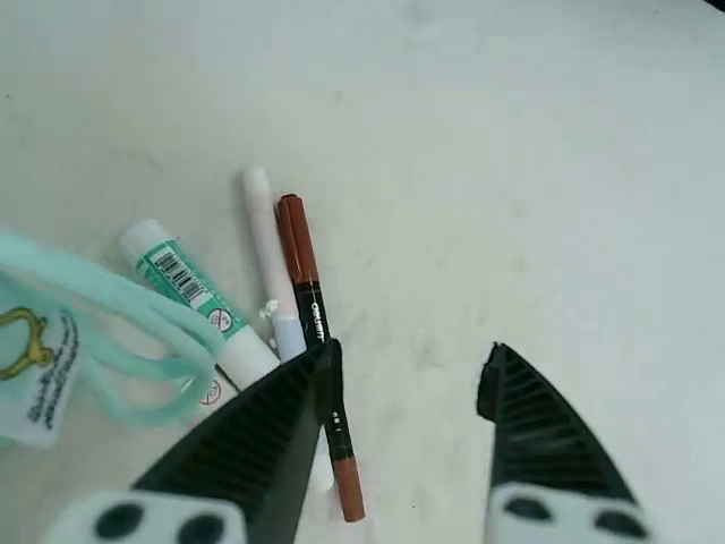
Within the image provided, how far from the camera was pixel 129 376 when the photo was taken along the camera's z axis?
227 mm

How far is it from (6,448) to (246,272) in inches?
4.86

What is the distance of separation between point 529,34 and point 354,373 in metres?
0.206

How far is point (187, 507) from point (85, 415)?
180mm

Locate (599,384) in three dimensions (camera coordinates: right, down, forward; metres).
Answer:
(0.115, 0.057, 0.261)

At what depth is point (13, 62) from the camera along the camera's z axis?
9.50 inches

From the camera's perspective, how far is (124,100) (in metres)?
0.245

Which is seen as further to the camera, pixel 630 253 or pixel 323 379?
pixel 630 253

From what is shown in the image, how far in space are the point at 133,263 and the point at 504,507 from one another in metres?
0.202

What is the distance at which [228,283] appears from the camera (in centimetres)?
23.8

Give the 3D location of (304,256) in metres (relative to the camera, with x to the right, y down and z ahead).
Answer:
(-0.033, -0.007, 0.240)

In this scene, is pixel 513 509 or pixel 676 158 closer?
pixel 513 509

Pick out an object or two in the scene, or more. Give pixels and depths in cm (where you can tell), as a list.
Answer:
- white pen (263, 255): 24.2 cm
- brown-and-black pen (314, 341)
- white tag (34, 375)
- green-labelled glue stick (187, 297): 22.2 cm

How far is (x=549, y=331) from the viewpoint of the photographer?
0.260 meters

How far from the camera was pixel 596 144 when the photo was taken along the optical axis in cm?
27.9

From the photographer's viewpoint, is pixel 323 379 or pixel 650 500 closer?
pixel 323 379

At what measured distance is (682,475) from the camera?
0.261 meters

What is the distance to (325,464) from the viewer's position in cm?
23.3
